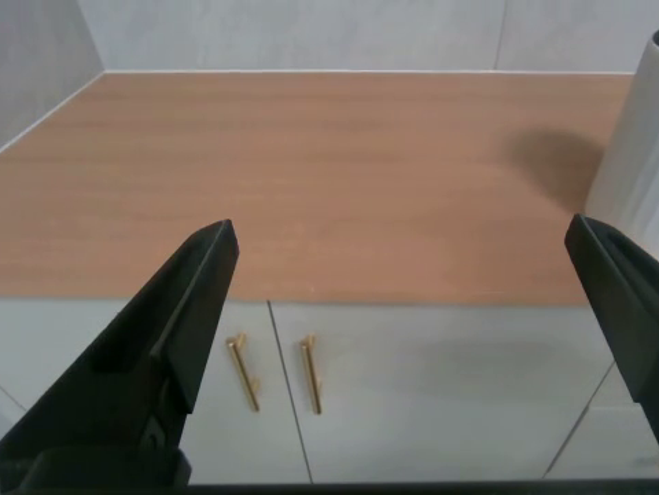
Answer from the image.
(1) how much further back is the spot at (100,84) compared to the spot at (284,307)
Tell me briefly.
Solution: Depth-wise, the spot at (100,84) exceeds the spot at (284,307) by 16.4 in.
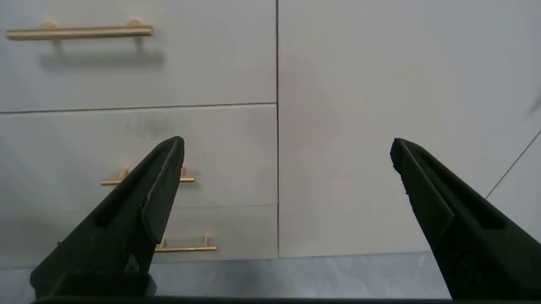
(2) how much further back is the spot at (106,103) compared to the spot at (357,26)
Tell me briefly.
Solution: Depth-wise, the spot at (106,103) exceeds the spot at (357,26) by 2.2 in.
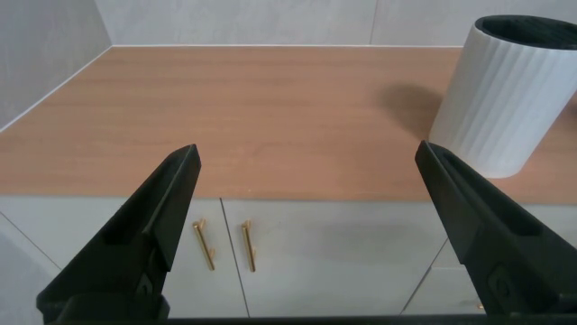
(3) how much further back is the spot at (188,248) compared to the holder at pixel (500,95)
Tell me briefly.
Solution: Depth-wise, the spot at (188,248) exceeds the holder at pixel (500,95) by 7.5 in.
